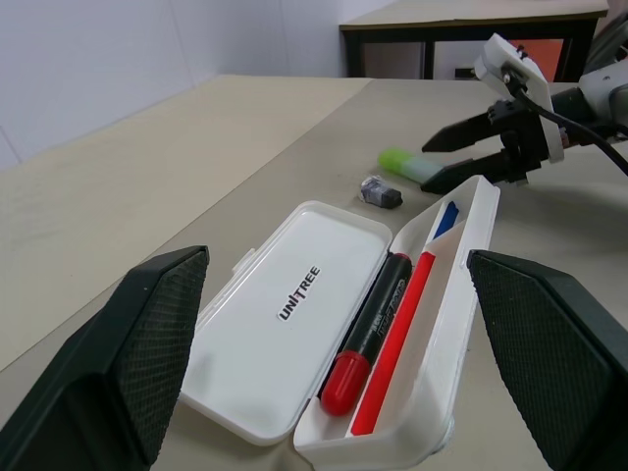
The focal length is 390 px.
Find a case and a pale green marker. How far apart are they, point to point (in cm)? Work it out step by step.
Case: at (271, 333), depth ≈ 24.4 cm
Pale green marker: at (397, 161), depth ≈ 40.1 cm
Gap in the image plane ≈ 18.0 cm
Depth gap = 40.1 − 24.4 = 15.7 cm
Total distance = √(gap in the image plane² + depth gap²) = √(18.0² + 15.7²) = 23.9 cm
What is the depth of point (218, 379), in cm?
22.1
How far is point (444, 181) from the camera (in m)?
0.351
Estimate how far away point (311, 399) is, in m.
0.205
